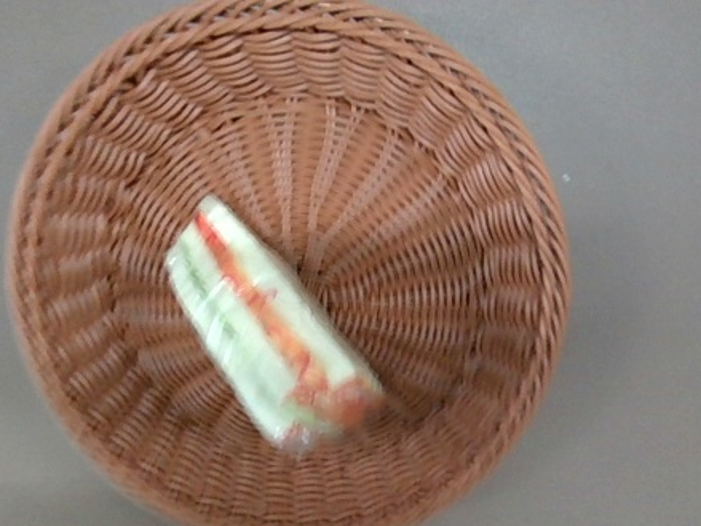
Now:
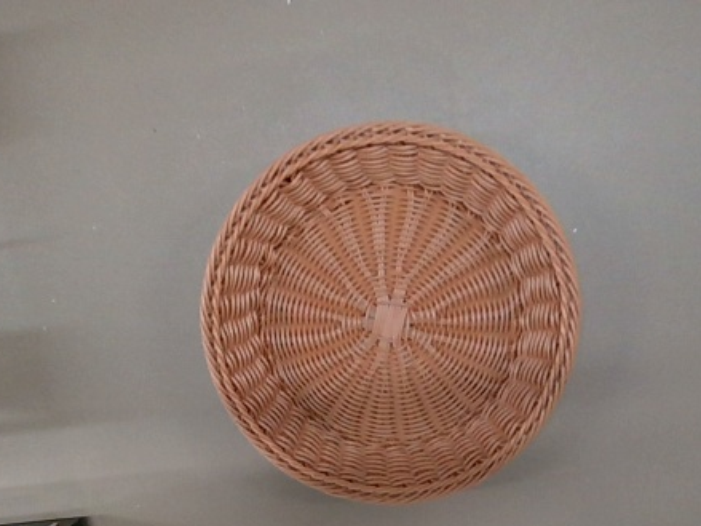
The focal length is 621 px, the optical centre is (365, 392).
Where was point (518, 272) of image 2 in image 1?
[482, 237]
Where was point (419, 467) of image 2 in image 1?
[337, 495]
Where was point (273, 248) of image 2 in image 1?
[125, 186]
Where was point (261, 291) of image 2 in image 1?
[111, 250]
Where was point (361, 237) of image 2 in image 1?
[257, 174]
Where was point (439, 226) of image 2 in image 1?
[373, 163]
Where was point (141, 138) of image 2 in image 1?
out of view
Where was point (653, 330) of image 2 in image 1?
[657, 321]
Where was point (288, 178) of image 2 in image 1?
[131, 78]
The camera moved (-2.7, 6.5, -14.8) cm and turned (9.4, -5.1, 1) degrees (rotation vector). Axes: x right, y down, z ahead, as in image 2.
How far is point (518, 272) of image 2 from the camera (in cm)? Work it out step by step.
Same point in image 1: (482, 237)
Lens distortion: small
Corrected for the turn = (482, 237) rotated by (-9.4, 5.1, -1) degrees = (535, 337)
Disparity in y = 337 - 272 = 65 px
Pixels from centre = 337 - 392 = -55 px
Depth = (focal length * move down - pixels from centre * move ahead) / disparity = (621 * 6.5 - (-55) * (-14.8)) / 65 = (4036.5 - 814) / 65 = 3222.5 / 65 = 49.6 cm
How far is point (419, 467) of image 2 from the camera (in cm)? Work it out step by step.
Same point in image 1: (337, 495)
Lens distortion: small
Corrected for the turn = (337, 495) rotated by (-9.4, 5.1, -1) degrees = (395, 604)
Disparity in y = 604 - 467 = 137 px
Pixels from centre = 604 - 392 = 212 px
Depth = (focal length * move down - pixels from centre * move ahead) / disparity = (621 * 6.5 - 212 * (-14.8)) / 137 = (4036.5 - (-3137.6)) / 137 = 7174.1 / 137 = 52.4 cm
